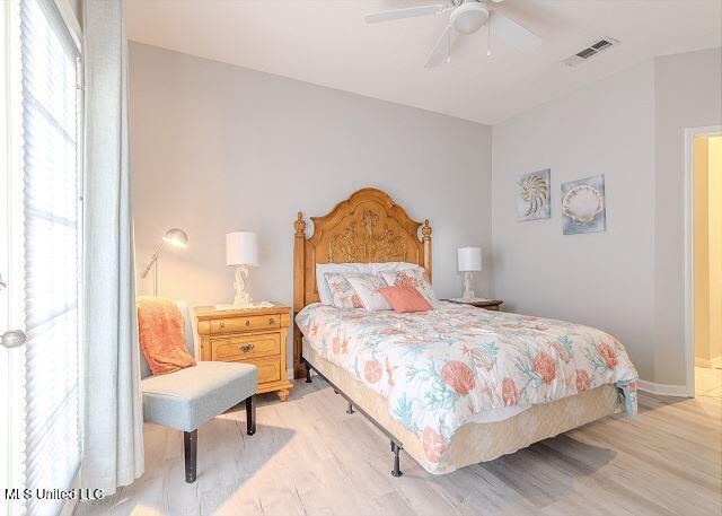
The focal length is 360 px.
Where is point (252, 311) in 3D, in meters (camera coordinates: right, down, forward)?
(-0.85, 0.41, 2.83)

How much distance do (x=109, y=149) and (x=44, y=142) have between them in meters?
0.29

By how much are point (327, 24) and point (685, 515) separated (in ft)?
11.6

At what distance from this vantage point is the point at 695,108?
312 centimetres

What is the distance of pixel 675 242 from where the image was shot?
124 inches

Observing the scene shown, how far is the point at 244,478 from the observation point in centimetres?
190

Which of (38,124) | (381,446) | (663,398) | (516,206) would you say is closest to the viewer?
(38,124)

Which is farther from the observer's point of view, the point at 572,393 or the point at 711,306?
the point at 711,306

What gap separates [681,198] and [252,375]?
3794mm

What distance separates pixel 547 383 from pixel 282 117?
3147 mm

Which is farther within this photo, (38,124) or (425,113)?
(425,113)

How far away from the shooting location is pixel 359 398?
2320mm

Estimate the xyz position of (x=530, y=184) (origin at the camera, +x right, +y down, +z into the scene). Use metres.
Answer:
(2.02, -0.87, 4.32)

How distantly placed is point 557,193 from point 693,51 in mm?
1548

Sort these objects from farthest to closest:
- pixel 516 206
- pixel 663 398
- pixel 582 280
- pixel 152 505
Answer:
pixel 516 206, pixel 582 280, pixel 663 398, pixel 152 505

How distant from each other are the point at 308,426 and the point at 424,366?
4.09ft

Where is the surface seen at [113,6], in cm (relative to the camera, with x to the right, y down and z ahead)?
(-114, -116, 168)

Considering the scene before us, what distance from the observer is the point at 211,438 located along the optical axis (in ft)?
7.61

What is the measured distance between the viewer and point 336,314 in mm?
2949

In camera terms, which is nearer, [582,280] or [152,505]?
[152,505]

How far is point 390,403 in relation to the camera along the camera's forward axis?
1.77m

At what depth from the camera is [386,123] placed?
4.11m

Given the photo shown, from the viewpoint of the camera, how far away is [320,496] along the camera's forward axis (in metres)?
1.76
